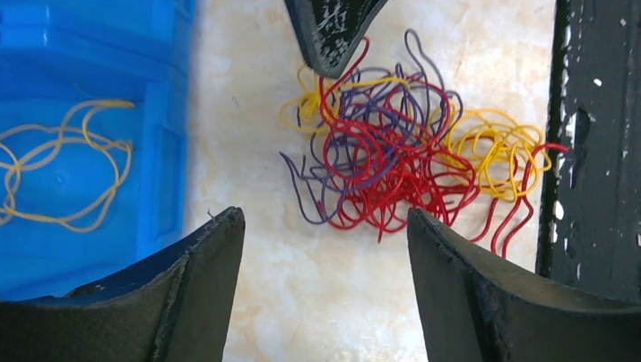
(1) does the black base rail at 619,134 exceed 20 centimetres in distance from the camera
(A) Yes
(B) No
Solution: (A) Yes
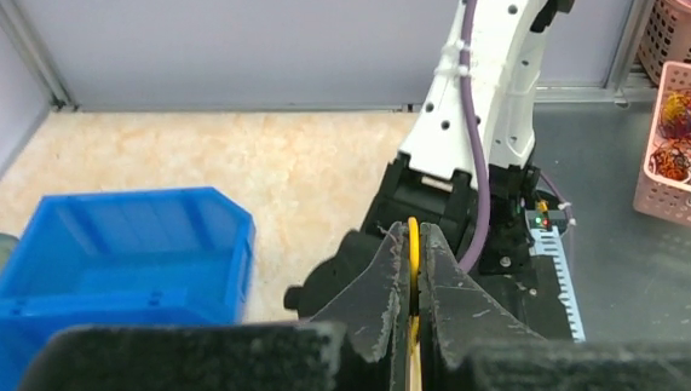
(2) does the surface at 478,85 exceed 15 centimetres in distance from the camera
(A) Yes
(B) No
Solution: (A) Yes
